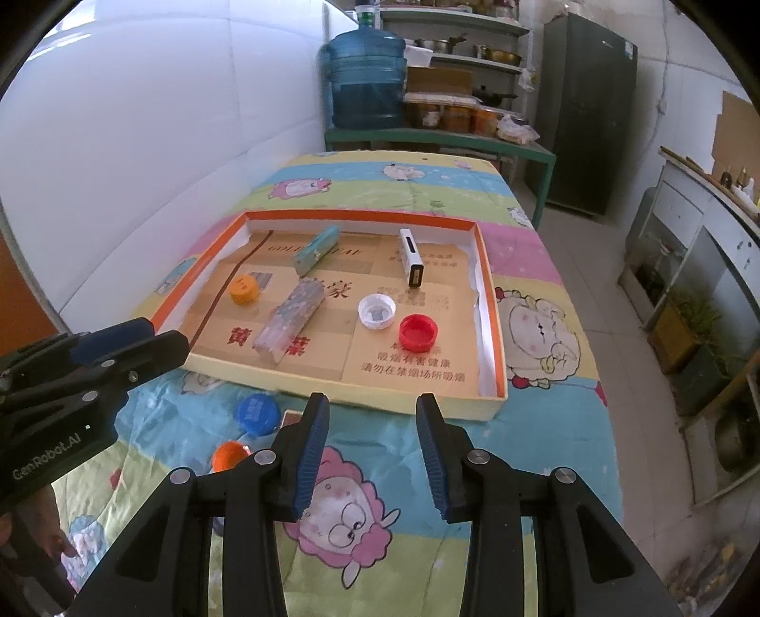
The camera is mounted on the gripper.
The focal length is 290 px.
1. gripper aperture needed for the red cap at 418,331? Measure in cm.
approximately 3.1 cm
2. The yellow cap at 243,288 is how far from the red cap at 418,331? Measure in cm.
approximately 16.7 cm
